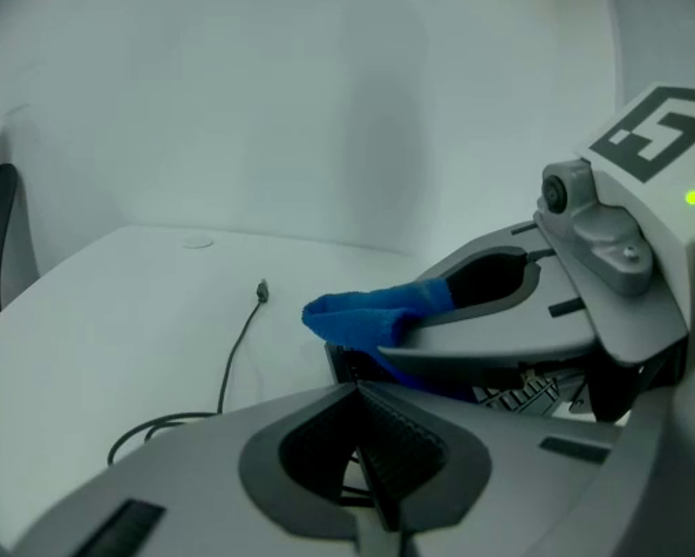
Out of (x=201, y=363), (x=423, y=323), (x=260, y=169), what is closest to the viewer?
(x=423, y=323)

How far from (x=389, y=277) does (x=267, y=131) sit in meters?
0.36

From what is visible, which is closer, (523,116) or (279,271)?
(279,271)

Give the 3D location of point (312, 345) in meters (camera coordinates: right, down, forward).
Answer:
(-0.032, 0.061, 0.182)

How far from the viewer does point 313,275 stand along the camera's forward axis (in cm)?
30.9

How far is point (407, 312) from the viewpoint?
9.2 centimetres

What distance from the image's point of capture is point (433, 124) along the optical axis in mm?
402

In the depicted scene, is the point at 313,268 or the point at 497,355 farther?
the point at 313,268

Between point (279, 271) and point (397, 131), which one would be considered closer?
point (279, 271)

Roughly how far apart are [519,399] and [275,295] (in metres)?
0.27

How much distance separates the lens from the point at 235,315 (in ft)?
0.63

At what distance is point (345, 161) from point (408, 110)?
190 millimetres

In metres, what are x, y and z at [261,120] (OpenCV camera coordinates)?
(-0.164, -0.295, 0.322)

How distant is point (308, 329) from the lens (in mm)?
200

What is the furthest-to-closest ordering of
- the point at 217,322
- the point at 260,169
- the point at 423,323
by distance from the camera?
1. the point at 260,169
2. the point at 217,322
3. the point at 423,323

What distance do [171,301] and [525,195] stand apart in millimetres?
987

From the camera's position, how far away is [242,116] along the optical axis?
308 millimetres

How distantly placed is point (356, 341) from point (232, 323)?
143 mm

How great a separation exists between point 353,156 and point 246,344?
0.41 metres

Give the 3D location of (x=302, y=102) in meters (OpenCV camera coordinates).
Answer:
(-0.090, -0.336, 0.325)

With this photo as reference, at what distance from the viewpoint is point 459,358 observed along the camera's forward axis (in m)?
0.07

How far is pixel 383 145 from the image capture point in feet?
1.32

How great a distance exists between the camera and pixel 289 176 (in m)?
0.39
